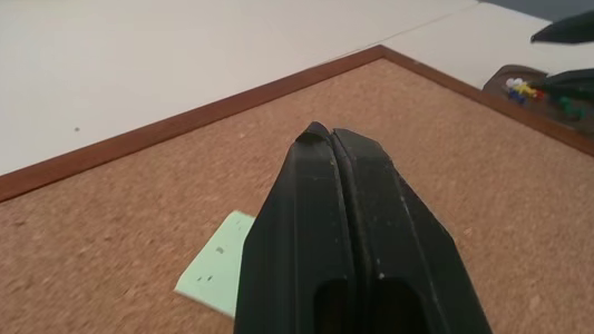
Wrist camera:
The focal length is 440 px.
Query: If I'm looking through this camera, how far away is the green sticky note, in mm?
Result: 177 mm
